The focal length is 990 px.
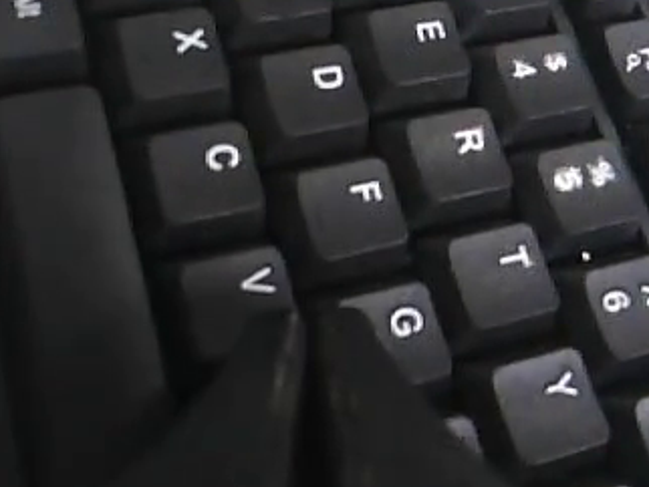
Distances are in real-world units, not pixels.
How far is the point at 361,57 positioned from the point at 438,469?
0.083 metres

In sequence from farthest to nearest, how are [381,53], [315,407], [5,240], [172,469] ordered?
[381,53] → [5,240] → [315,407] → [172,469]

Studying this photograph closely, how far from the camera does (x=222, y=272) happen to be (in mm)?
133

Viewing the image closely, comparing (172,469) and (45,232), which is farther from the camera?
(45,232)

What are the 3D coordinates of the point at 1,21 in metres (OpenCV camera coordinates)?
(-0.045, -0.031, 0.136)

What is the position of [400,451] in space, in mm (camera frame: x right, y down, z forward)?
(6, 17, 84)

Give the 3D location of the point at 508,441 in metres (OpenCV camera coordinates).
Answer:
(0.024, 0.026, 0.136)

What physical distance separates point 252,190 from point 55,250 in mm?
28

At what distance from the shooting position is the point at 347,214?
5.51 inches

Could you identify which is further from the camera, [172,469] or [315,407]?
[315,407]

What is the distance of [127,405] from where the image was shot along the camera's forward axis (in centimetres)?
12.5

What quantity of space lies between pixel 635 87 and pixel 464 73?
1.16 inches

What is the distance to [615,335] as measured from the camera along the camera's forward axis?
0.478 ft

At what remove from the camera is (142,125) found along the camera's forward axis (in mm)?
138

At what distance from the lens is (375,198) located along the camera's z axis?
5.58 inches

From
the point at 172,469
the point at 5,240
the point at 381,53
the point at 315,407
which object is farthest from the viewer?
the point at 381,53

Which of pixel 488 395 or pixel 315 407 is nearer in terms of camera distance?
pixel 315 407

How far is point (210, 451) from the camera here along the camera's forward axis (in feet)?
0.273

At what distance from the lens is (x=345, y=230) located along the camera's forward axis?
0.139 m

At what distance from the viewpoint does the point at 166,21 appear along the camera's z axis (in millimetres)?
142

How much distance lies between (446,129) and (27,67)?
6.1 cm

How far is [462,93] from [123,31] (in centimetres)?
5.3

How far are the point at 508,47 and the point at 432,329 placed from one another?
0.049 meters
